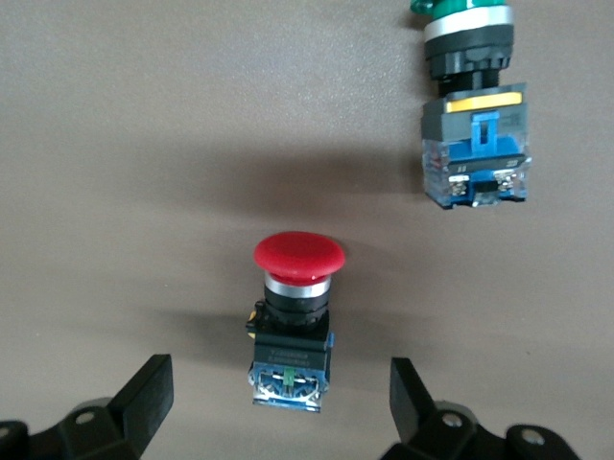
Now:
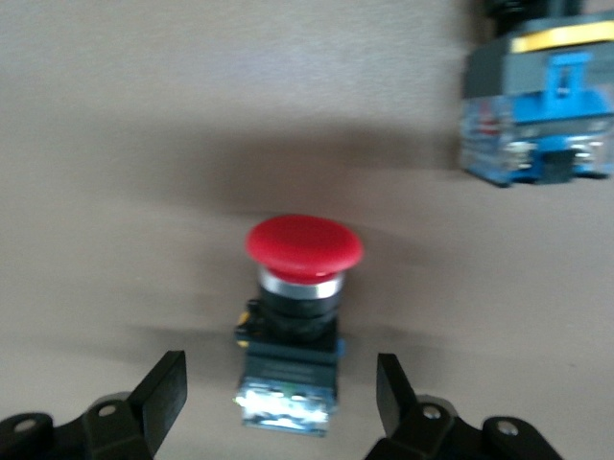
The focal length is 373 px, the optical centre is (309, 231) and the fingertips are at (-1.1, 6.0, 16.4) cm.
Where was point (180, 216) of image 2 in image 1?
[188, 219]
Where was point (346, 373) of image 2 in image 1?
[336, 351]
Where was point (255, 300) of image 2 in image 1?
[261, 302]
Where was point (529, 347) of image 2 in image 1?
[490, 337]
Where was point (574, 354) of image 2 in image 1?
[528, 343]
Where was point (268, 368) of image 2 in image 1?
[273, 354]
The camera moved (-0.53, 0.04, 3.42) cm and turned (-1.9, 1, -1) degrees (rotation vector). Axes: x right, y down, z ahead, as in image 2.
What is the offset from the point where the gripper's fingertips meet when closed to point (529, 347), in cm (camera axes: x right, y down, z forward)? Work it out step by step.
In image 1: (490, 337)
Lens distortion: small
Without the rotation = (490, 337) rotated by (1.9, -1, 1) degrees = (479, 326)
Shift in x = 479 - 529 = -50 px
Pixels from centre = 479 - 309 = 170 px
Depth = (focal length · move right - pixels from centre · move ahead) / shift = (373 · (-0.53) - 170 · 3.42) / (-50) = (-197.69 - 581.4) / (-50) = -779.09 / (-50) = 15.6 cm
Right of the camera = (x - centre x) · depth / focal length = (529 - 309) · 15.6 / 373 = 9.2 cm
Down from the camera = (y - centre y) · depth / focal length = (347 - 231) · 15.6 / 373 = 4.9 cm
From the fingertips = (right, down, depth) - fingertips = (9.2, 4.9, 15.6) - (-1.1, 6.0, 16.4) = (10.3, -1.1, -0.8) cm
Between the fingers? no
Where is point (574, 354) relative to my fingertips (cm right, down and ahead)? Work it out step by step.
In image 1: (528, 343)
Lens distortion: small
Without the rotation = (528, 343) rotated by (1.9, -1, 1) degrees = (515, 332)
Shift in x = 515 - 574 = -59 px
Pixels from centre = 515 - 309 = 206 px
Depth = (focal length · move right - pixels from centre · move ahead) / shift = (373 · (-0.53) - 206 · 3.42) / (-59) = (-197.69 - 704.52) / (-59) = -902.21 / (-59) = 15.3 cm
Right of the camera = (x - centre x) · depth / focal length = (574 - 309) · 15.3 / 373 = 10.9 cm
Down from the camera = (y - centre y) · depth / focal length = (354 - 231) · 15.3 / 373 = 5.0 cm
From the fingertips = (right, down, depth) - fingertips = (10.9, 5.0, 15.3) - (-1.1, 6.0, 16.4) = (12.0, -1.0, -1.1) cm
Between the fingers? no
